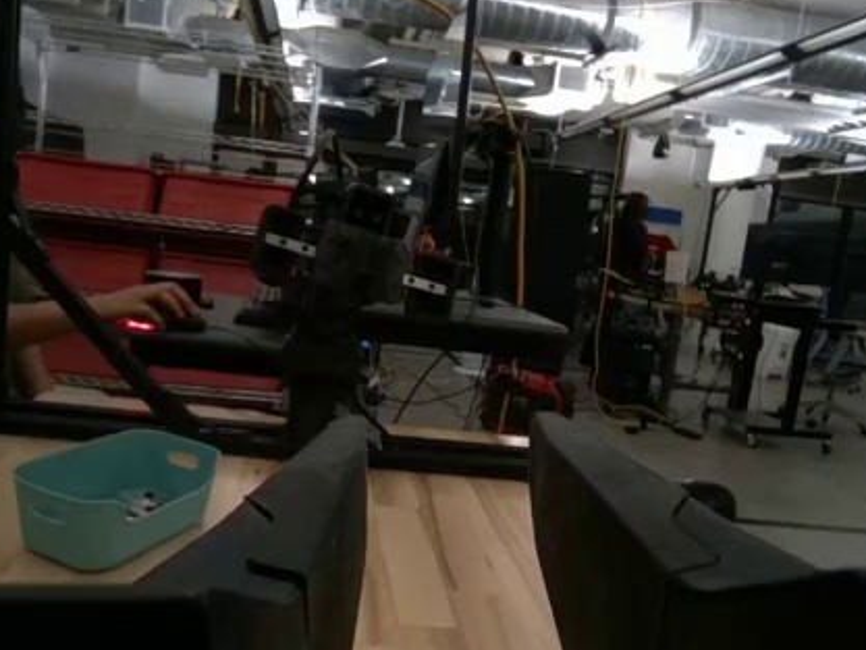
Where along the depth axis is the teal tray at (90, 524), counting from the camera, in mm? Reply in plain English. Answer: Along the camera's viewing axis, the teal tray at (90, 524) is 465 millimeters out.
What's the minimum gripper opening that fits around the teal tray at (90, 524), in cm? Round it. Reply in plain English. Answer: The breadth of the teal tray at (90, 524) is about 16 centimeters.
